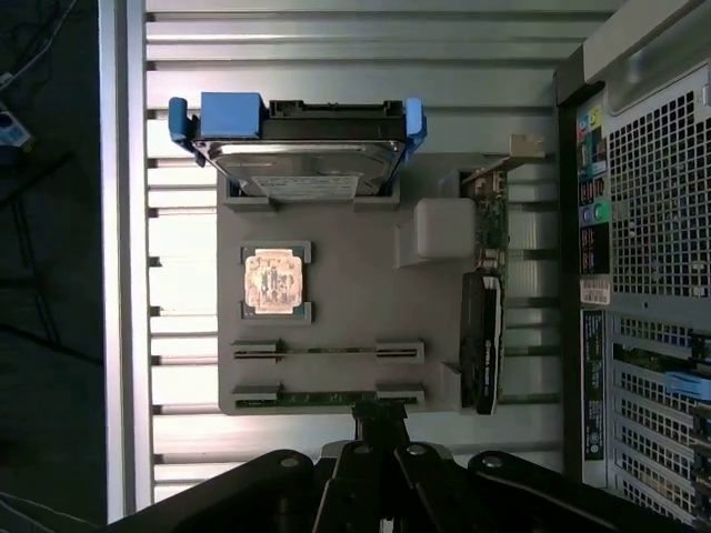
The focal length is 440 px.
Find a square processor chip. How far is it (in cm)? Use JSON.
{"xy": [271, 279], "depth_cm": 33.0}
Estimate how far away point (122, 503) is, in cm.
34.6
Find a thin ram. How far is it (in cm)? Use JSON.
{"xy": [327, 351], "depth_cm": 34.1}
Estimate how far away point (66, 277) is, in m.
1.15
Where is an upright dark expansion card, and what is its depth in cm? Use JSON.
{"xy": [482, 332], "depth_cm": 27.7}
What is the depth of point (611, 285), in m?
0.30
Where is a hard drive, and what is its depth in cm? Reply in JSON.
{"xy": [299, 156], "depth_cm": 20.7}
